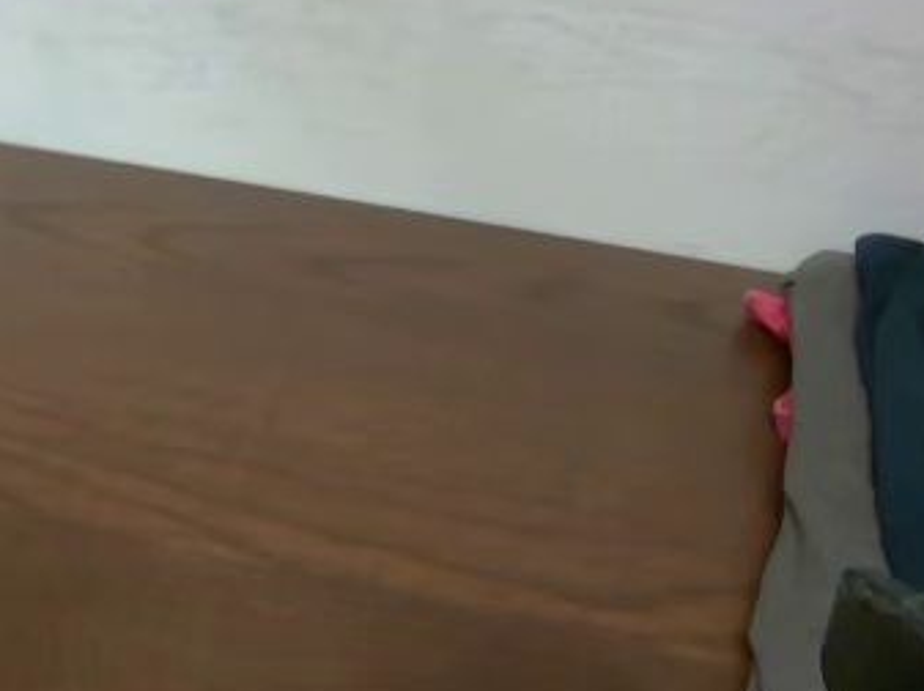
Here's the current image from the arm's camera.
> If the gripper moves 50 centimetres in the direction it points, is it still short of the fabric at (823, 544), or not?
no
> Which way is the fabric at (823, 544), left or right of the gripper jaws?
right
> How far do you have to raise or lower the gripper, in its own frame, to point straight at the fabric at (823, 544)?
down: 13.7 centimetres
